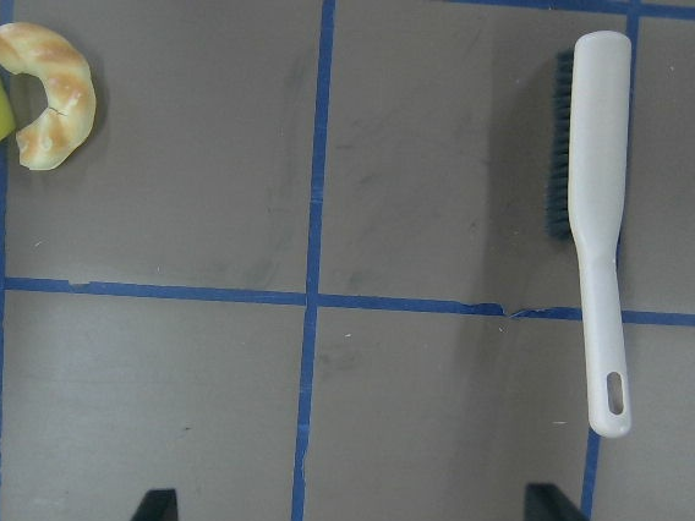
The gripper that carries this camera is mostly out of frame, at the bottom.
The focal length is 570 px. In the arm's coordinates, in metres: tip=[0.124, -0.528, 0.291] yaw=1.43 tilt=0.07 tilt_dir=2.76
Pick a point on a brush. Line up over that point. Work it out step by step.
Brush: at (585, 208)
Going straight down, the gripper lands at: (316, 358)
Offset right in the picture: about 0.187 m
Offset up in the picture: about 0.110 m
Picture right, in the arm's axes = (cos(yaw), sin(yaw)) = (cos(1.43), sin(1.43)) = (0.140, 0.990)
Picture up, in the arm's axes = (-sin(yaw), cos(yaw)) = (-0.990, 0.140)
Move = offset right * picture right + offset up * picture up = 0.187 * (0.140, 0.990) + 0.110 * (-0.990, 0.140) = (-0.083, 0.201) m
Target = tip + move = (0.124, -0.528) + (-0.083, 0.201) = (0.041, -0.327) m
Distance to move = sqrt((-0.083)^2 + 0.201^2) = 0.217 m
Lined up to begin with (within 0.02 m)? 0.217 >= 0.02, so no
